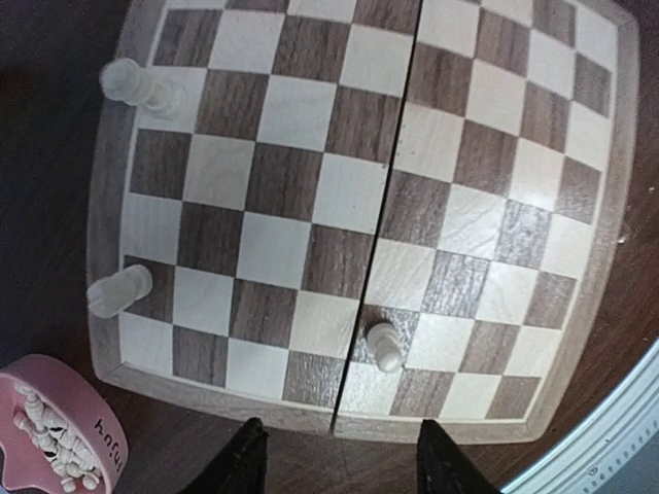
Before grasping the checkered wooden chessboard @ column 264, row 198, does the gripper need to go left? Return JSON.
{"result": true}
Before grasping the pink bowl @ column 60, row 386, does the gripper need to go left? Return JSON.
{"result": true}
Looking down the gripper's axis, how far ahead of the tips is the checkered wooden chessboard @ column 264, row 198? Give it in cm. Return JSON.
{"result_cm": 8.0}
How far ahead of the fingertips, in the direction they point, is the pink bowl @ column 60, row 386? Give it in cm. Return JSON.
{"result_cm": 5.2}
